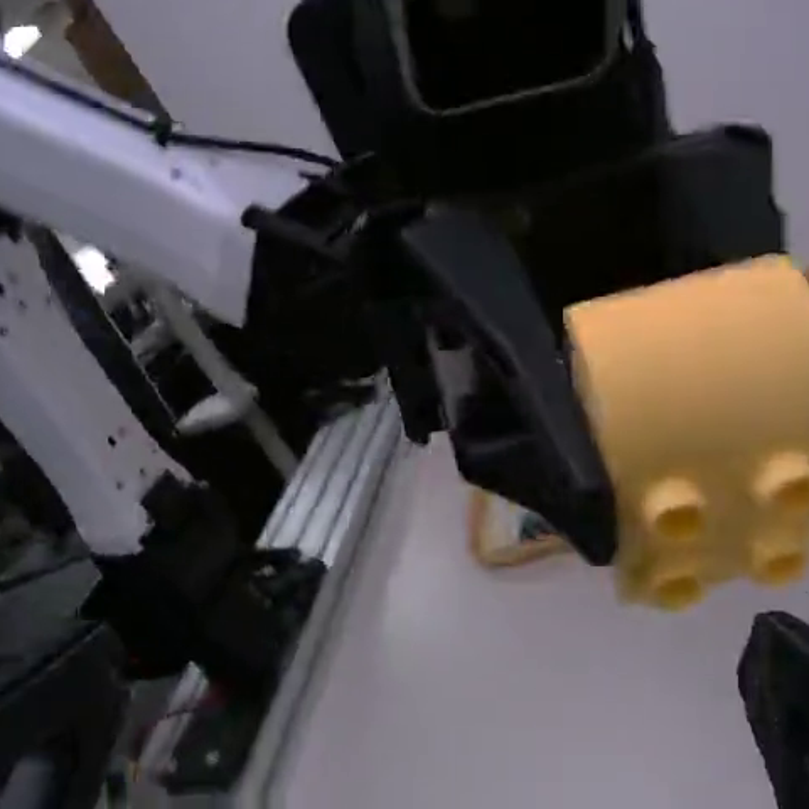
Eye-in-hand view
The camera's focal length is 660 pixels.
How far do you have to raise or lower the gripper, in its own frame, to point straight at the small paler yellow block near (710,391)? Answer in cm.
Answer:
3.7 centimeters up
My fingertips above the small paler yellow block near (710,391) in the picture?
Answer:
no
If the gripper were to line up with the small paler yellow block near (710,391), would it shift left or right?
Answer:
right
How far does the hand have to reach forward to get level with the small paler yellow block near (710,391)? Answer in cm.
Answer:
around 0.9 centimeters
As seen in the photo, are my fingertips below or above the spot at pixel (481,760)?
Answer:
above
